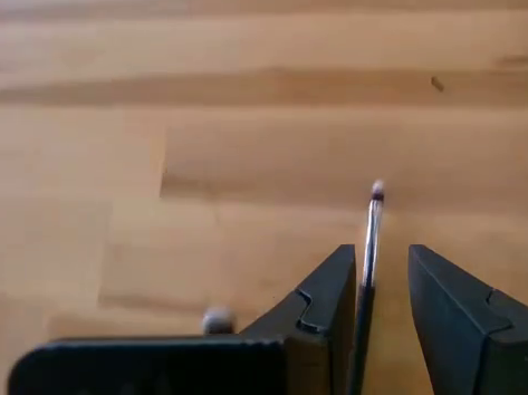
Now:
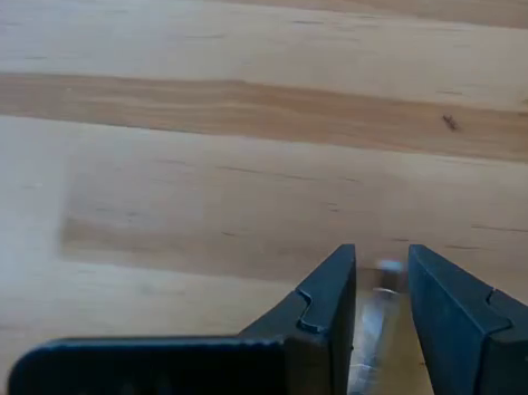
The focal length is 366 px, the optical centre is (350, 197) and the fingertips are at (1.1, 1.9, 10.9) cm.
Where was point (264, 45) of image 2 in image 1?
[294, 40]
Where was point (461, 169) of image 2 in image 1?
[449, 117]
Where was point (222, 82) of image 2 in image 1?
[266, 69]
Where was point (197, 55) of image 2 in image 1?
[247, 52]
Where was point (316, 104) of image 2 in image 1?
[335, 79]
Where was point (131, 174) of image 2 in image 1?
[206, 139]
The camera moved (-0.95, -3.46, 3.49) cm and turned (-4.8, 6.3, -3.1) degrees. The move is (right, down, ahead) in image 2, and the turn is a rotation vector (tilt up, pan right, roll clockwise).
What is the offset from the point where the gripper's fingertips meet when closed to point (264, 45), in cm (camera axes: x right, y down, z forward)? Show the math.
Match in image 1: (294, 40)
Lens distortion: small
Corrected for the turn = (294, 40) rotated by (4.8, -6.3, 3.1) degrees = (259, -6)
Parallax in y = -6 - 45 = -51 px
Pixels from centre = -6 - 197 = -203 px
Depth = (focal length * move down - pixels from centre * move ahead) / parallax = (366 * (-3.46) - (-203) * 3.49) / (-51) = (-1266.36 - (-708.47)) / (-51) = -557.89 / (-51) = 10.9 cm
Right of the camera = (x - centre x) * depth / focal length = (264 - 350) * 10.9 / 366 = -2.6 cm
Down from the camera = (y - centre y) * depth / focal length = (45 - 197) * 10.9 / 366 = -4.5 cm
Offset = (right, down, depth) - fingertips = (-2.6, -4.5, 10.9) - (1.1, 1.9, 10.9) = (-3.7, -6.4, 0.0) cm
Between the fingers? no
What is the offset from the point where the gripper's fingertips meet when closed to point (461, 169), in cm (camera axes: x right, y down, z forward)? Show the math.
Match in image 1: (449, 117)
Lens distortion: small
Corrected for the turn = (449, 117) rotated by (4.8, -6.3, 3.1) degrees = (413, 91)
Parallax in y = 91 - 169 = -78 px
Pixels from centre = 91 - 197 = -106 px
Depth = (focal length * move down - pixels from centre * move ahead) / parallax = (366 * (-3.46) - (-106) * 3.49) / (-78) = (-1266.36 - (-369.94)) / (-78) = -896.42 / (-78) = 11.5 cm
Right of the camera = (x - centre x) * depth / focal length = (461 - 350) * 11.5 / 366 = 3.5 cm
Down from the camera = (y - centre y) * depth / focal length = (169 - 197) * 11.5 / 366 = -0.9 cm
Offset = (right, down, depth) - fingertips = (3.5, -0.9, 11.5) - (1.1, 1.9, 10.9) = (2.4, -2.8, 0.6) cm
Between the fingers? no
